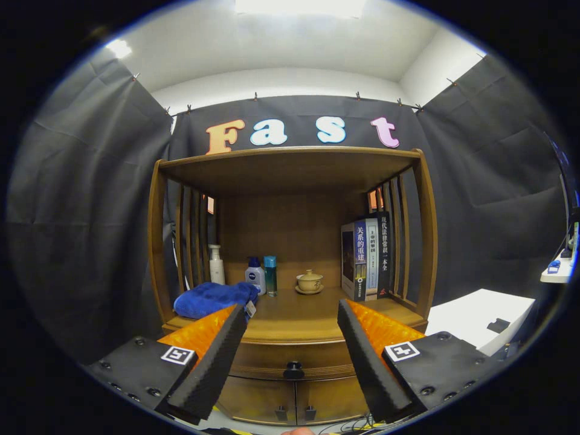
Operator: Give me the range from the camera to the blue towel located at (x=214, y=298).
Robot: That's 39.1 centimetres.
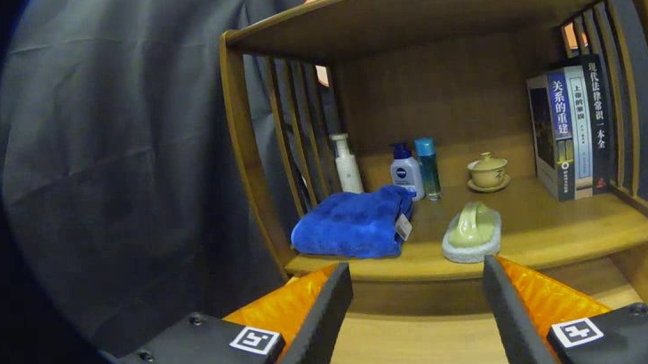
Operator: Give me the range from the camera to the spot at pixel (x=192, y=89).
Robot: That's 97.1 centimetres.
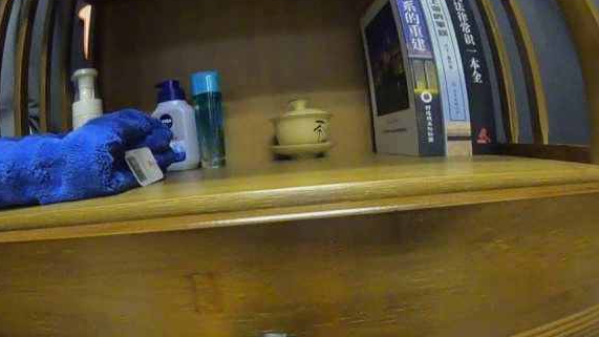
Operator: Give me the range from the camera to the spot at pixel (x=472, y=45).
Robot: That's 34.8 centimetres.
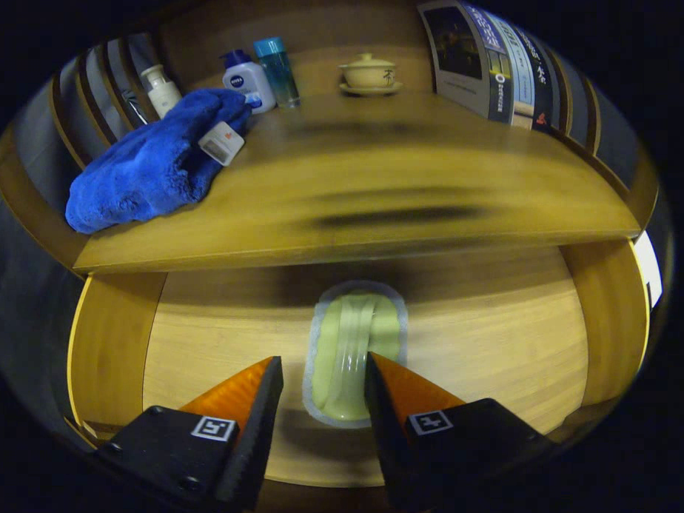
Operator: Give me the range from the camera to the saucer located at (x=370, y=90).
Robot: That's 24.6 centimetres.
